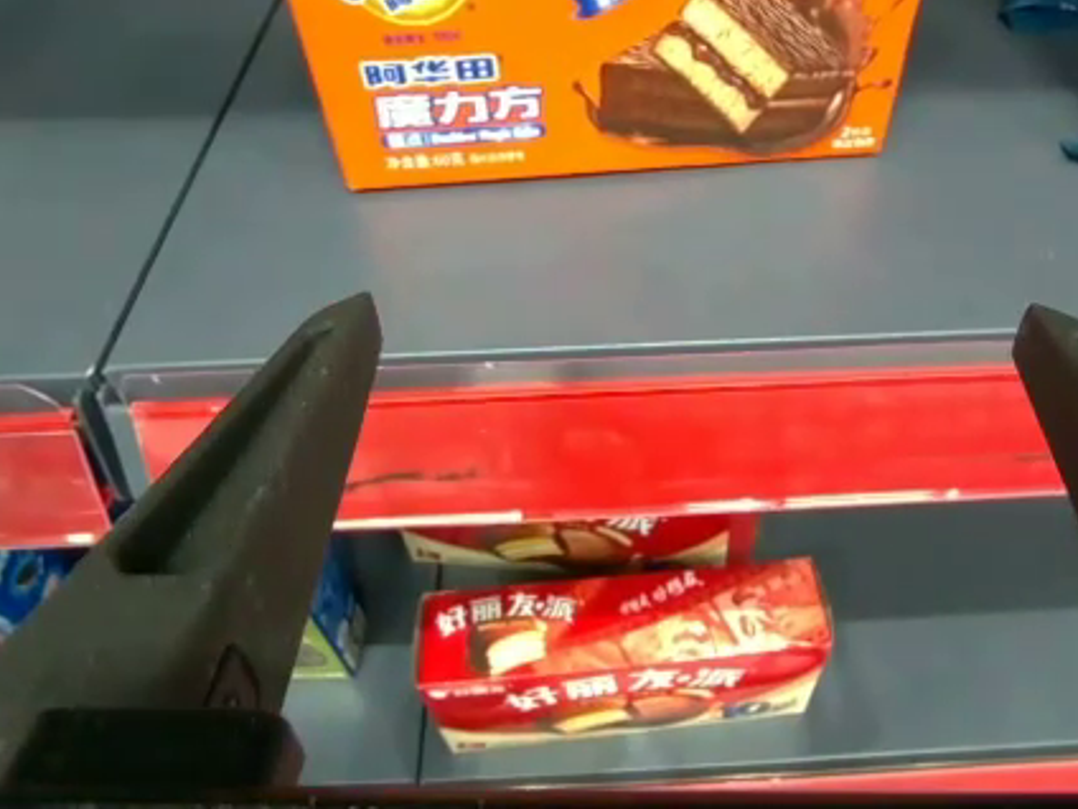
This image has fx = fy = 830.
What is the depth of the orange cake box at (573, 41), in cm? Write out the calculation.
True span ≈ 17.0 cm
Opposite edges: (303, 41), (906, 41)
Apparent span = 906 - 303 = 603 px
Distance from the camera = focal length * true span / apparent span = 830 * 17.0 / 603 = 23.4 cm
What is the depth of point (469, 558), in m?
0.603
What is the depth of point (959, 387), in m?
0.216
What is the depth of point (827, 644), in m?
0.473
